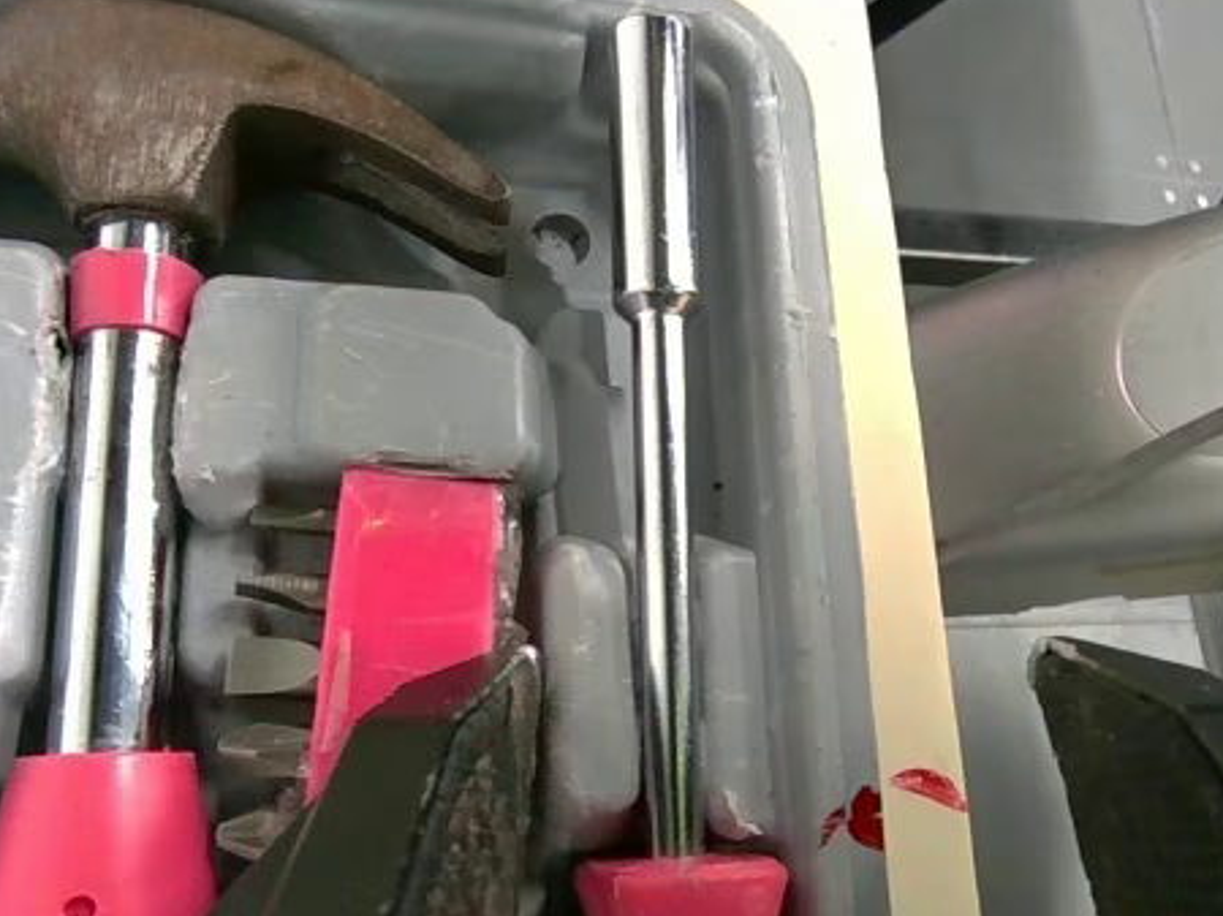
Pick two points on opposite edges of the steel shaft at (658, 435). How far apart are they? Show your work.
Physical span ≈ 9.2 cm
Opposite edges: (651, 14), (665, 854)
Apparent span = √((665 - 651)² + (854 - 14)²) = 840 px
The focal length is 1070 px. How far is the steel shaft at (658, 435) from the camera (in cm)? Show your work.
Depth = focal length × physical span / apparent span = 1070 × 9.2 / 840 = 11.7 cm
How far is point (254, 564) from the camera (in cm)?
10.4
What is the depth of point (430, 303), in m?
0.108
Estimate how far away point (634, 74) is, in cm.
11.8
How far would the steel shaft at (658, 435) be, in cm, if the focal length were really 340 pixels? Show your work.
Depth = focal length × physical span / apparent span = 340 × 9.2 / 840 = 3.7 cm
